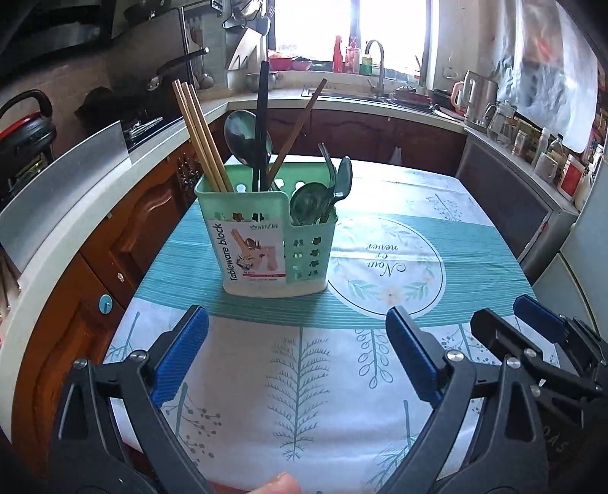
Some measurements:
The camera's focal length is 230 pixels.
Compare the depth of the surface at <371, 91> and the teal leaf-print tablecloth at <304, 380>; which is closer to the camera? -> the teal leaf-print tablecloth at <304, 380>
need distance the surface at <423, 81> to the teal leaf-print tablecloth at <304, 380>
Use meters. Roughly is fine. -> 1.91 m
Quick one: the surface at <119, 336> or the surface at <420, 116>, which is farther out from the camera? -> the surface at <420, 116>
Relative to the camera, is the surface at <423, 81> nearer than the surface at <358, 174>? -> no
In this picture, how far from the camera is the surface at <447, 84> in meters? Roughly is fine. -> 1.18 m
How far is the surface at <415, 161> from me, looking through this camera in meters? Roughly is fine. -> 1.06 m
